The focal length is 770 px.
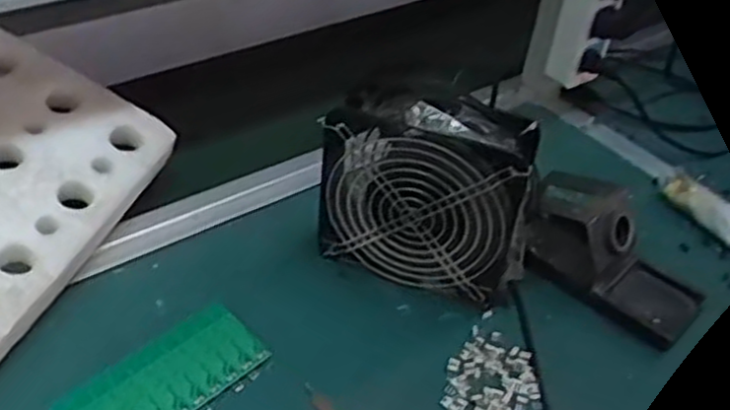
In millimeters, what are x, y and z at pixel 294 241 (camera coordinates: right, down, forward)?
(-60, 31, 649)

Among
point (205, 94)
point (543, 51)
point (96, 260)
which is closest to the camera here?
point (96, 260)

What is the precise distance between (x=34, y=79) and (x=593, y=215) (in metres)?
0.468

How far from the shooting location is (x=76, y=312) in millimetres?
577

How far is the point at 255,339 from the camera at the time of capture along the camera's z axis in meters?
0.561

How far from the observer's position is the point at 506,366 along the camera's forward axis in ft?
1.867

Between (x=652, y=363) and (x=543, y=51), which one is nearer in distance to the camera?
(x=652, y=363)

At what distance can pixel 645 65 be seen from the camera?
96.5 centimetres

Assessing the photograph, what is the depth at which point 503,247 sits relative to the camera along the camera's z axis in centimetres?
58.5

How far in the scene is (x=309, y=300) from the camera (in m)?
0.606

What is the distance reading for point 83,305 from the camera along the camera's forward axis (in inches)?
22.91

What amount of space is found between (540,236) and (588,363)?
0.418 ft

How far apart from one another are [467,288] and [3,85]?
1.347ft

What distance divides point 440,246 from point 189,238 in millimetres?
212

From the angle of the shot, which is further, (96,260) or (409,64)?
(409,64)

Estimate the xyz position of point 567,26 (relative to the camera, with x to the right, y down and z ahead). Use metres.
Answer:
(0.204, -0.180, 0.771)

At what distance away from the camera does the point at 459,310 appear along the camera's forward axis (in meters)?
0.611

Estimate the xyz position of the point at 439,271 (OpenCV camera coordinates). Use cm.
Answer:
(5.9, 5.3, 60.4)

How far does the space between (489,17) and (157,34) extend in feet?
1.452

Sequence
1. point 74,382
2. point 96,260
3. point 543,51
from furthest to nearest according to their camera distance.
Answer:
1. point 543,51
2. point 96,260
3. point 74,382

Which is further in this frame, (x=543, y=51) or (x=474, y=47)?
(x=474, y=47)

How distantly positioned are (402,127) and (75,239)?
0.843 feet

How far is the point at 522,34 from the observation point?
1.040 metres
